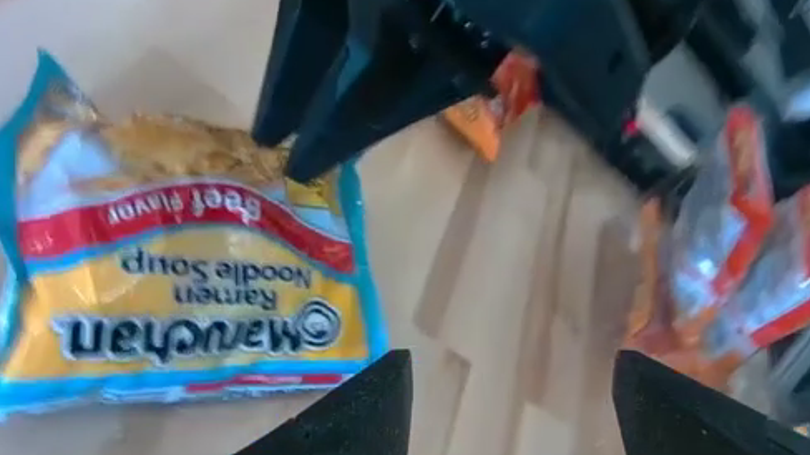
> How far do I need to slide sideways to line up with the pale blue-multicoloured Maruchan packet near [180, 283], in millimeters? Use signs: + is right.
-108
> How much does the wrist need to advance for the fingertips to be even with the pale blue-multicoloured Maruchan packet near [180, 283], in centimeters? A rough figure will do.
7
